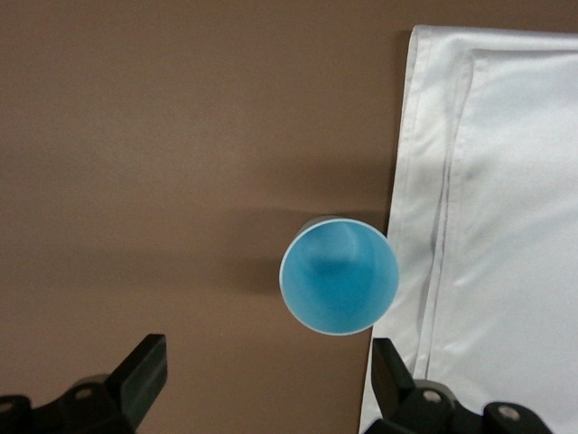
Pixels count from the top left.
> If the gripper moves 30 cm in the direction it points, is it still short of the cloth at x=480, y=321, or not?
No
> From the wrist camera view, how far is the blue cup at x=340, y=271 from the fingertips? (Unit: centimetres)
About 15.0 cm.
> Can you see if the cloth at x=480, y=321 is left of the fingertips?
No
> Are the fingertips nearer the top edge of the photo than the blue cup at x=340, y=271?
No.
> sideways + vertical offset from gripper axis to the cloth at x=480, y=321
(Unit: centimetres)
Right by 17.9 cm / down by 4.0 cm.
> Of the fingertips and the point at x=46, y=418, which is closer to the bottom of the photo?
The point at x=46, y=418.
